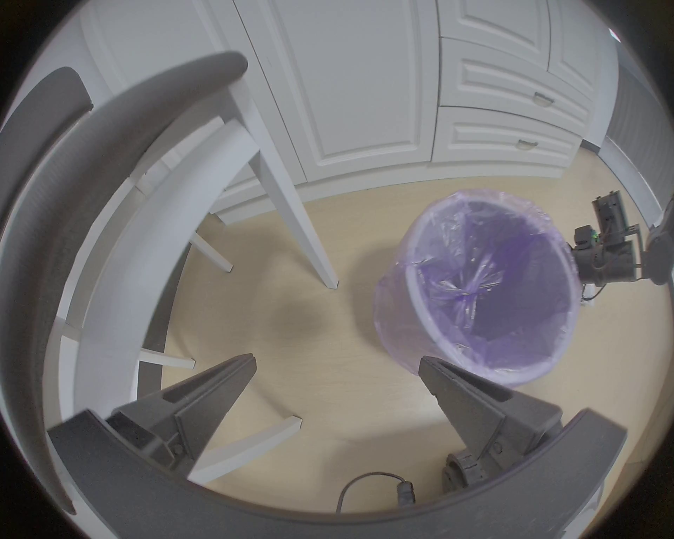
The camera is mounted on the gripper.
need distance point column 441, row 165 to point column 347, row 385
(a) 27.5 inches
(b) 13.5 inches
(a)
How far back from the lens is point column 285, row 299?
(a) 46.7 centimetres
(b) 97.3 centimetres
(a)
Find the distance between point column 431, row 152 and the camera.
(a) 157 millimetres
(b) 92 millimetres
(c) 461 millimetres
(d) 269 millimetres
(c)
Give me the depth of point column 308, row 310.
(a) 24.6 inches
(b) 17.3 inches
(b)
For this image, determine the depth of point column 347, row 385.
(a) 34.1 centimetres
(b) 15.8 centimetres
(a)
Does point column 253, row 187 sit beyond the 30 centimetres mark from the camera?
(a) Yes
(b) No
(a)
